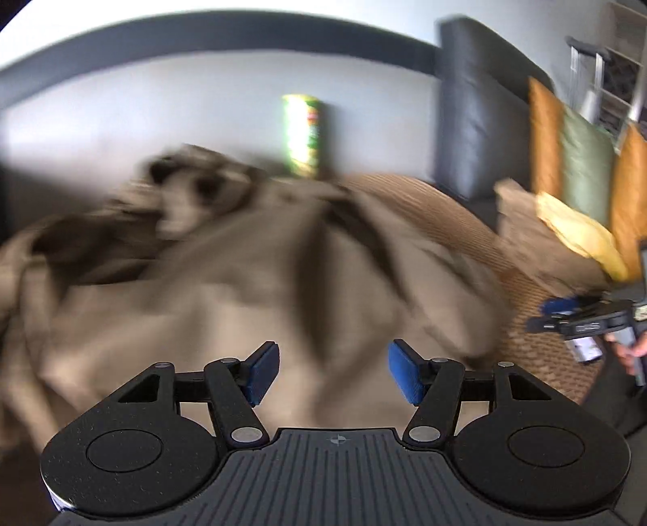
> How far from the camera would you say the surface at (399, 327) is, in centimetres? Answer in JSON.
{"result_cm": 30.6}
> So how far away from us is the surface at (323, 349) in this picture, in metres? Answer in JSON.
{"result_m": 0.259}
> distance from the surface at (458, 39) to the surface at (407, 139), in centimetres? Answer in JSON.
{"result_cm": 35.0}
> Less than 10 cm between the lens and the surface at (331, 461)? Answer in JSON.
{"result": true}
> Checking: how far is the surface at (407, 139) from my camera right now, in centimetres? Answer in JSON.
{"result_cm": 78.7}
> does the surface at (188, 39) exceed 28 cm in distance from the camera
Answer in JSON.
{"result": true}
